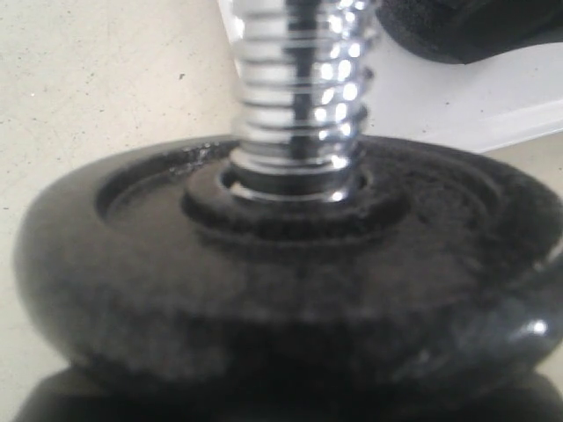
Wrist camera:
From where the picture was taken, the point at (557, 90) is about 256 mm away.
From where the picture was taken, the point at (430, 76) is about 253 mm away.
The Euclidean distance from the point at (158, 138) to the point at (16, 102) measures 78 mm.
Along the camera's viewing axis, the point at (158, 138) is 236 mm out.
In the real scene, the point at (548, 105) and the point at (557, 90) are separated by 11 mm, point to point.
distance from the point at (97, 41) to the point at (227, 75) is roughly 75 mm
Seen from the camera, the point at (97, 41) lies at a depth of 246 mm.
